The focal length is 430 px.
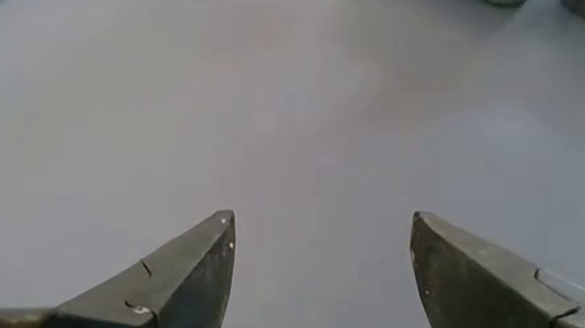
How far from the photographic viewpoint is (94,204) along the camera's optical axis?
278 mm

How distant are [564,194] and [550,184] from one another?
0.034ft

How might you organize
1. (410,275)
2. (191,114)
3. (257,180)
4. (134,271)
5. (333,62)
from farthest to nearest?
1. (333,62)
2. (191,114)
3. (257,180)
4. (410,275)
5. (134,271)

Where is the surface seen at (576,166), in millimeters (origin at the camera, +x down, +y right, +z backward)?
(2, 201, -305)

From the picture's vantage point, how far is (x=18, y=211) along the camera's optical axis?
0.27 m

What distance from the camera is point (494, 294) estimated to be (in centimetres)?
7.1

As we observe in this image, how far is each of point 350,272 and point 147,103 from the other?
195 mm

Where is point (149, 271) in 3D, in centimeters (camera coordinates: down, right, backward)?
(1.9, -2.5, -7.3)

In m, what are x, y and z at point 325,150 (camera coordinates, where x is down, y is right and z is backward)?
(-0.009, 0.023, -0.305)

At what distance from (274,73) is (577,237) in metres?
0.24

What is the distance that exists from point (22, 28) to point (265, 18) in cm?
21.4

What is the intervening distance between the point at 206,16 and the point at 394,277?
271mm

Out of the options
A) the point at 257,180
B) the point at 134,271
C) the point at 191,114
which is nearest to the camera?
the point at 134,271

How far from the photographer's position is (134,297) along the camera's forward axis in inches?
2.53

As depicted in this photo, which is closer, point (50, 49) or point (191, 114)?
point (191, 114)

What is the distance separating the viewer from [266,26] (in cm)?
37.0

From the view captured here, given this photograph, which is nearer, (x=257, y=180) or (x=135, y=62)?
(x=257, y=180)

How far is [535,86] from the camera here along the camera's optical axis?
13.46 inches

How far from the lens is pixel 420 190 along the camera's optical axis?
0.954 feet

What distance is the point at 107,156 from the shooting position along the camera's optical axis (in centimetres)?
29.7

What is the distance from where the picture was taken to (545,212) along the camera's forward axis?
28.6 centimetres

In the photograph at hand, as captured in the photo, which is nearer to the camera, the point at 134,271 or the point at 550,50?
the point at 134,271

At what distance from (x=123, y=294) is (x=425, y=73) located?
0.33 meters
